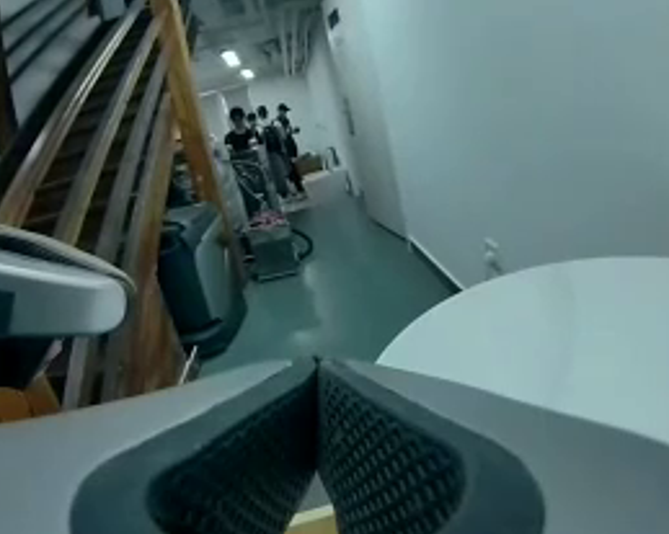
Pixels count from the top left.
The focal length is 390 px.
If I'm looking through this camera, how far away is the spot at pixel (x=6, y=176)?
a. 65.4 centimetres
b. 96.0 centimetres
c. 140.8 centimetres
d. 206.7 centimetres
d
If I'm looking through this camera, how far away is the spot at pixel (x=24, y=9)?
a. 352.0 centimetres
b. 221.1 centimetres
b
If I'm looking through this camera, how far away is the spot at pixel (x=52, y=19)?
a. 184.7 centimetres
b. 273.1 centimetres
b
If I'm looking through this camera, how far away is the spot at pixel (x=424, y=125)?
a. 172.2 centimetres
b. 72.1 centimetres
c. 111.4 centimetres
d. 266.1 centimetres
a
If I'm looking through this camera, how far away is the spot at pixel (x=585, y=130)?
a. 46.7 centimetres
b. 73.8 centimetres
b
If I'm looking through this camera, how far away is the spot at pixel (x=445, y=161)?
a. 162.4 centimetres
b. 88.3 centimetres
a
